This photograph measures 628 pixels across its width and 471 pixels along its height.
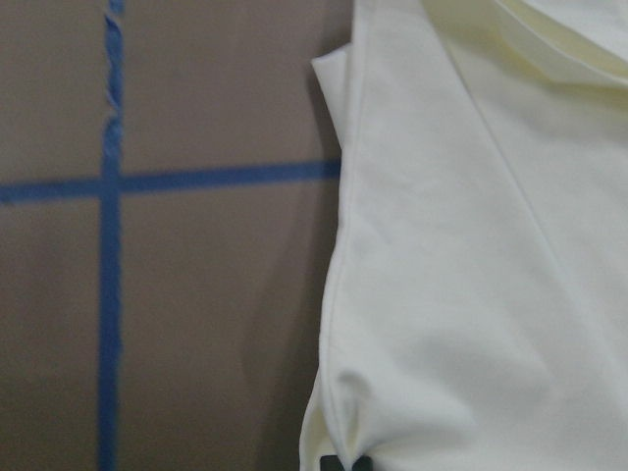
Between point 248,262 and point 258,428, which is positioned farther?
point 248,262

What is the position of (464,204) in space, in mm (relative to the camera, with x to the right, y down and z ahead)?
(75, -17, 229)

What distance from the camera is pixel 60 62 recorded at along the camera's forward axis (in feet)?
0.854

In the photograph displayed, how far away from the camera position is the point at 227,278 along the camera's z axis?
0.219 metres

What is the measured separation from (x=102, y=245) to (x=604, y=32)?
306 mm

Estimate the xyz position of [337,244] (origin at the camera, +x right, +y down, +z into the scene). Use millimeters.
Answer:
(11, 3, 218)

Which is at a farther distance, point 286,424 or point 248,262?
point 248,262

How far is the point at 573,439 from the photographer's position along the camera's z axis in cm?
19.6

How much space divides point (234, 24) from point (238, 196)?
115 mm

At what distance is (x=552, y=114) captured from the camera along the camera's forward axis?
25.5 centimetres

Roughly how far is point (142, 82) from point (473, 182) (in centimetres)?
18.9

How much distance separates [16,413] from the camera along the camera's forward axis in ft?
0.643

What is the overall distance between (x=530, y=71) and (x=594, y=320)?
144mm

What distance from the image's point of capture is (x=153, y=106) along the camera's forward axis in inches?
9.92

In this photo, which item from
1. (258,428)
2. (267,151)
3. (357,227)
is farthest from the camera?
(267,151)

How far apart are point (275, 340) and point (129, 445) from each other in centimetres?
7.5

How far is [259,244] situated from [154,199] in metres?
0.059

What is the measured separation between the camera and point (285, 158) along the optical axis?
242 mm

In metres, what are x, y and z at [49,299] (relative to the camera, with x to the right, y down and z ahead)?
(-0.124, 0.029, 0.213)

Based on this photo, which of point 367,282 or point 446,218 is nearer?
point 367,282

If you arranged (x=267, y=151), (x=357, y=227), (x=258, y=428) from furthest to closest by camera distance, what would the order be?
(x=267, y=151)
(x=357, y=227)
(x=258, y=428)

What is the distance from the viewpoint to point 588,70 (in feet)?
0.855

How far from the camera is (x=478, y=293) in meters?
0.211
